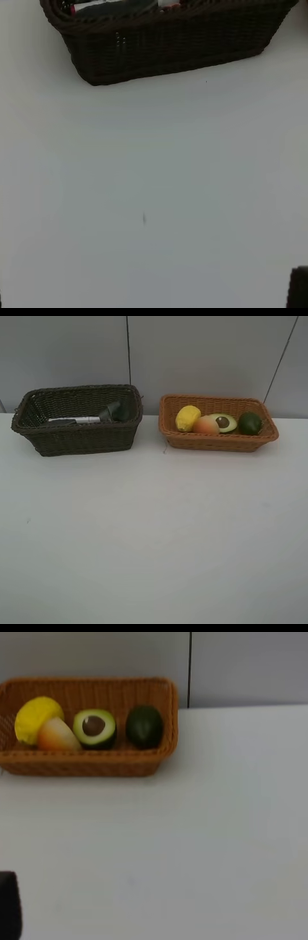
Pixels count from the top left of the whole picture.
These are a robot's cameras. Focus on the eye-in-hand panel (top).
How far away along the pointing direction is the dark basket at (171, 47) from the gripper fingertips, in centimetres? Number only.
39.9
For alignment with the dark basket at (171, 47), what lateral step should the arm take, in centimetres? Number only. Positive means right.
4.3
